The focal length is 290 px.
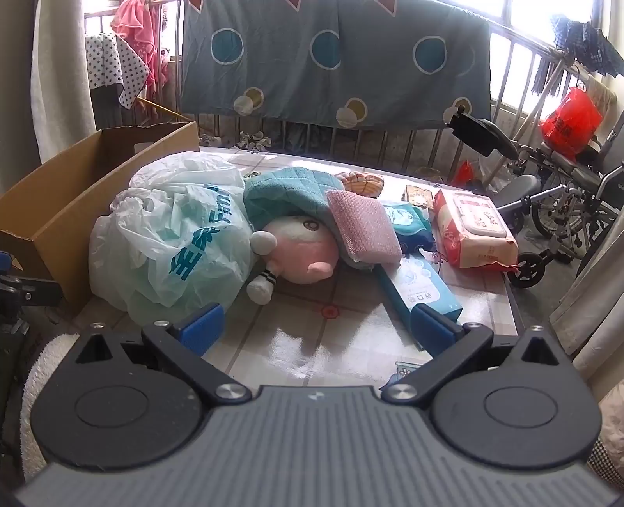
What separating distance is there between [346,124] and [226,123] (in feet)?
2.541

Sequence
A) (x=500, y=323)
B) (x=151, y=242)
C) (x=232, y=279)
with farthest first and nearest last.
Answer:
(x=500, y=323), (x=232, y=279), (x=151, y=242)

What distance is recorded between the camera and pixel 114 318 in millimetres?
264

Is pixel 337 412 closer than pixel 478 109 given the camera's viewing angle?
Yes

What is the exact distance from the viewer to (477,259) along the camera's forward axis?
370 millimetres

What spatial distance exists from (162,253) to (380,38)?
1453mm

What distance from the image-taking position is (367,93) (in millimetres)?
1345

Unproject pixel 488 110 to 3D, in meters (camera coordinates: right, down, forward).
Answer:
(0.912, -0.708, 1.254)

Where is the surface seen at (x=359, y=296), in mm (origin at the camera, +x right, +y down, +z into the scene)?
(49, 63, 337)

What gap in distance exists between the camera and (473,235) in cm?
37.7

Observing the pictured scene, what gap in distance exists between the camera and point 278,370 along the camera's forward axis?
9.89 inches

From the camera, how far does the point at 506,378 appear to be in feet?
0.179

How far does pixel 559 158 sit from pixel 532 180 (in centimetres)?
27.1

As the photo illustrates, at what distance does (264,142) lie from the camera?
57.85 inches

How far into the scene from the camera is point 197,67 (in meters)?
1.410

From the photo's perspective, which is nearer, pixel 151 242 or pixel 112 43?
pixel 151 242

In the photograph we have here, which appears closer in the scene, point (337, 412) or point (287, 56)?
point (337, 412)

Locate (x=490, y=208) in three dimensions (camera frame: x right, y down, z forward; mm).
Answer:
(295, -58, 434)

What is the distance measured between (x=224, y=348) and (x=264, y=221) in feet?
0.519

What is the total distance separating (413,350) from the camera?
11.07 inches

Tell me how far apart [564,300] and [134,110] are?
8.443 ft

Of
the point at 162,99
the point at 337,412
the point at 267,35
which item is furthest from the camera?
the point at 162,99

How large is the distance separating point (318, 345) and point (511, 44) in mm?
1726
